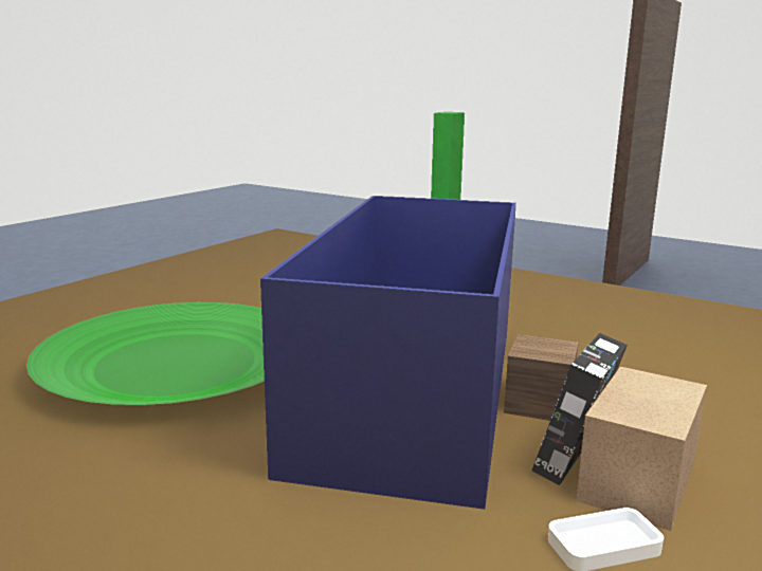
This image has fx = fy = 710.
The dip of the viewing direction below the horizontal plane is 17 degrees.
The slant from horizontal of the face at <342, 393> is 90 degrees.
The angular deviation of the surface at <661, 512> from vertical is 0 degrees.
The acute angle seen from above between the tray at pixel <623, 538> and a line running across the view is 16 degrees.
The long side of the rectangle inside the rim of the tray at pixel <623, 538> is 2.4 inches.
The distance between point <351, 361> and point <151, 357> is 12.9 inches.
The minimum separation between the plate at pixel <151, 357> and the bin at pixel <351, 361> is 1.2 inches.
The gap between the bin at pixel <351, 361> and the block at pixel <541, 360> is 0.2 inches.
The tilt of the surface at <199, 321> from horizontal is 20 degrees.
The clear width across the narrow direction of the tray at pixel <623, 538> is 1.2 inches.
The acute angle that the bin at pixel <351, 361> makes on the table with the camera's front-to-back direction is 12 degrees.
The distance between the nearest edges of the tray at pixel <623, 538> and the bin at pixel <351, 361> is 1.9 inches.
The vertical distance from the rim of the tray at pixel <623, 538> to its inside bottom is 0.3 inches.
